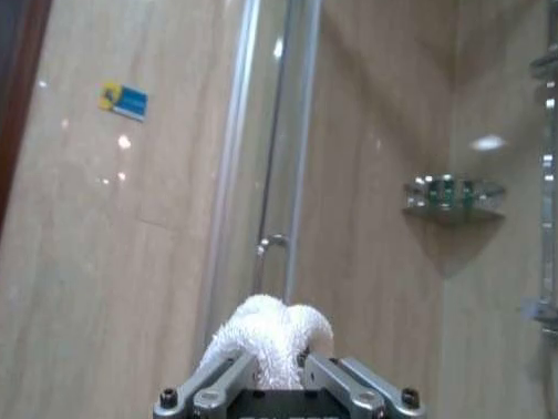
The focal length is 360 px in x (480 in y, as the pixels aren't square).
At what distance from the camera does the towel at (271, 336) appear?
18.0 centimetres.
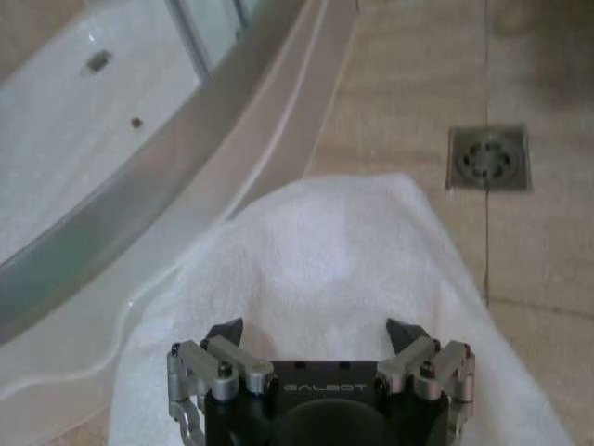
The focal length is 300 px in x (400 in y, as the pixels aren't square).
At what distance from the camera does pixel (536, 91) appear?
50.9 centimetres.
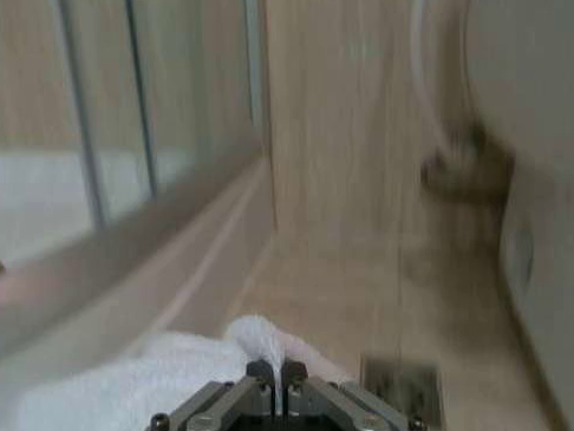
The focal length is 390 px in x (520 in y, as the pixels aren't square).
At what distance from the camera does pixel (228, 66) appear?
77.1 centimetres.
